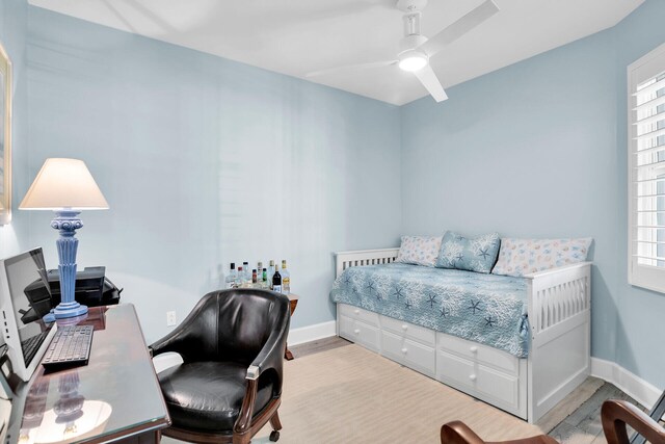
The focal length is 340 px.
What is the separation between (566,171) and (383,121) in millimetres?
2035

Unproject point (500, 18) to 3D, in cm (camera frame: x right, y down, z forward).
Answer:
(119, -144, 243)

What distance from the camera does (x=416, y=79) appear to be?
346 cm

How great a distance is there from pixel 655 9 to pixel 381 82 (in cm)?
207

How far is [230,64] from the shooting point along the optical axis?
3.07 metres

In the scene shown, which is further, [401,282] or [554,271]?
[401,282]

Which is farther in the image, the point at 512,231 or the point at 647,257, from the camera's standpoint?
the point at 512,231

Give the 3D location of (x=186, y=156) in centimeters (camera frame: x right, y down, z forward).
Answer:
(-121, -54, 285)

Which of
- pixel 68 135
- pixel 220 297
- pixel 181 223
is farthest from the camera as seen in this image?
pixel 181 223

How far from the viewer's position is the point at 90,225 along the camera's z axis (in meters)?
2.46

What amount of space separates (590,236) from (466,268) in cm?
100

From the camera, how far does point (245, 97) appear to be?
10.4 feet

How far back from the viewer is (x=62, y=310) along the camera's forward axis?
1635 mm

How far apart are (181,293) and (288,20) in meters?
2.26

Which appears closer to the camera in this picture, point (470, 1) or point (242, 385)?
point (242, 385)

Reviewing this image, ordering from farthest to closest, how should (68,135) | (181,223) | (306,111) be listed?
(306,111)
(181,223)
(68,135)

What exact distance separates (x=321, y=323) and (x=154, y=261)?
1744 mm

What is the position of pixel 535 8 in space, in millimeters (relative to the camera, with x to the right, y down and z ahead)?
(1378, -1445, 2328)

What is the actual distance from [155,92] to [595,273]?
12.2ft

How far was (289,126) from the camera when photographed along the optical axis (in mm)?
3418

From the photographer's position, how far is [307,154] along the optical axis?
354cm

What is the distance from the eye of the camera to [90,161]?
2475mm

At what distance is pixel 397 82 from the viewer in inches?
141
